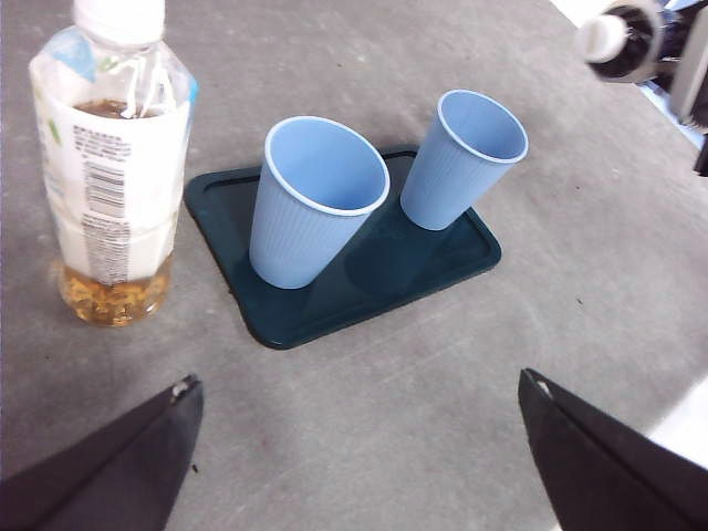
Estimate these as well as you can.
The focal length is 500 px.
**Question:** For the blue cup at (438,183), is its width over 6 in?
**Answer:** no

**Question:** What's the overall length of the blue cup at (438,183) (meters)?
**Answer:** 0.122 m

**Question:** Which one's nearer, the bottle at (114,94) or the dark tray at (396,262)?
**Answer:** the bottle

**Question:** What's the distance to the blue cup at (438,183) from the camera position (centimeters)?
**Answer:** 42.4 cm

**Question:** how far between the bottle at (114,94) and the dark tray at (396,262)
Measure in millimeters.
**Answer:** 278 mm

